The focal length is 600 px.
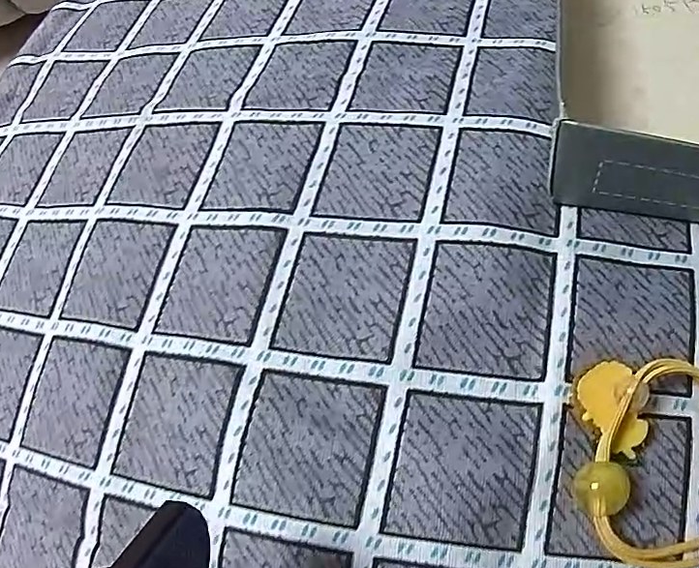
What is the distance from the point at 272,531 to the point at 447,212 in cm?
10.0

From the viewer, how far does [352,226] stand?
17.6 centimetres

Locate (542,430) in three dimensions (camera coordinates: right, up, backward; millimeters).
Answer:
(46, -35, -137)

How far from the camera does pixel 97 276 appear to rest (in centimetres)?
18.7

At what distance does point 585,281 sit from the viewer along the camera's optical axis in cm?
15.3

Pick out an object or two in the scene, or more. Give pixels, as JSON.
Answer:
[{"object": "hair tie", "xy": [671, 448]}]

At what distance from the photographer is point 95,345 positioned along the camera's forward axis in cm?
17.4

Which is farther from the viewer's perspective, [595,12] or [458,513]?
[595,12]

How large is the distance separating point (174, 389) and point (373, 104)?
11.2 cm

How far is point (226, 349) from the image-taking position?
0.540 feet

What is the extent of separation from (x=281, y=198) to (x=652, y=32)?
0.486ft

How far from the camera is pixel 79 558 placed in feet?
0.475

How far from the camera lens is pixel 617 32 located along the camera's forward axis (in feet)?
0.628

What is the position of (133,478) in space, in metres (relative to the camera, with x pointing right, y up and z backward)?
(-0.062, -0.052, -0.153)

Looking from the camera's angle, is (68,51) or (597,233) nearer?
(597,233)

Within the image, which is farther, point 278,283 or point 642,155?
point 278,283

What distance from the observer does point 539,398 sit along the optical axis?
14.1 centimetres

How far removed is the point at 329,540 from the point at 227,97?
158mm
